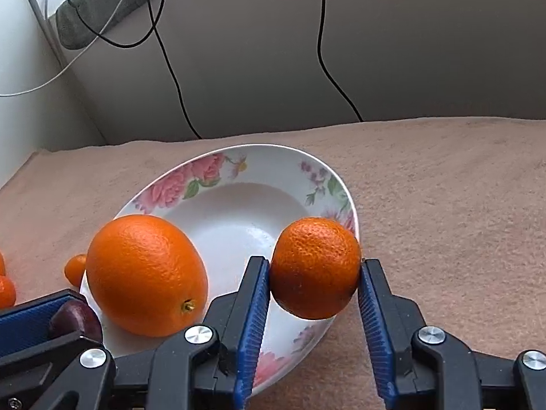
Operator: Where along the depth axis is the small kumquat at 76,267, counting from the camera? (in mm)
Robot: 225 millimeters
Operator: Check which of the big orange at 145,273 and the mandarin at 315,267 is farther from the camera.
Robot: The big orange
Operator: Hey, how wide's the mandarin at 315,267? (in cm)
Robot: 3.0 centimeters
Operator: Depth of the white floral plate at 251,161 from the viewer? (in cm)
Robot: 24.4 centimeters
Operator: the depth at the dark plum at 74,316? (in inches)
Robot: 3.8 inches
